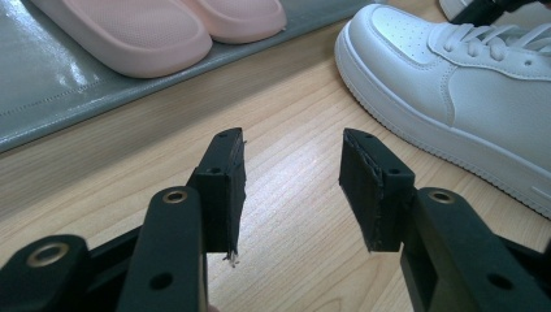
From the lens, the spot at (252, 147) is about 8.3 in away.
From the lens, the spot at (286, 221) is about 7.2 in away.
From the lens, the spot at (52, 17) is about 8.8 in away.
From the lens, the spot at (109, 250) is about 2.7 in away.
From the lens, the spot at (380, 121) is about 9.9 in away.
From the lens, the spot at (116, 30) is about 8.0 in away.
